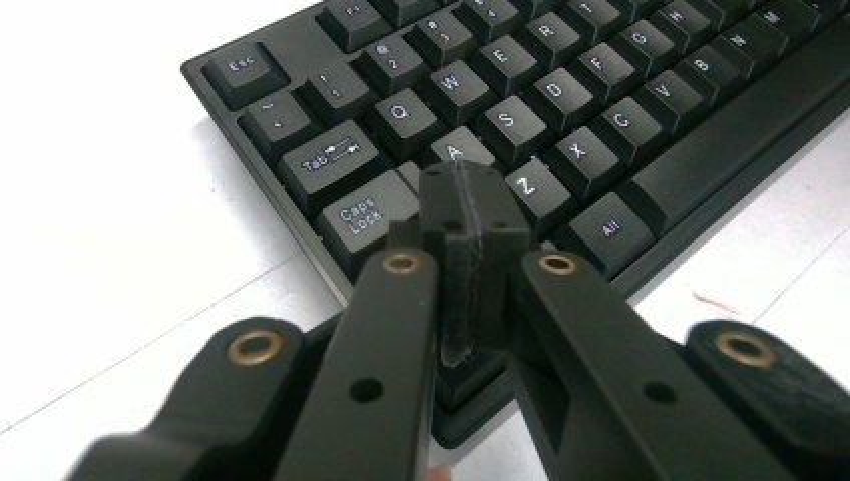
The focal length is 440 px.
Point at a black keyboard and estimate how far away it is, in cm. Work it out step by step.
Location: (636, 105)
Opposite edges: (237, 151), (794, 151)
Span in the image = 794 - 237 = 557 px
True span ~ 16.1 cm
Depth = focal length * true span / span in the image = 440 * 16.1 / 557 = 12.7 cm
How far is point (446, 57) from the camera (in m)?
0.129
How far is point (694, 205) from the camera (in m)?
0.116
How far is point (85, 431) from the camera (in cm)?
9.9
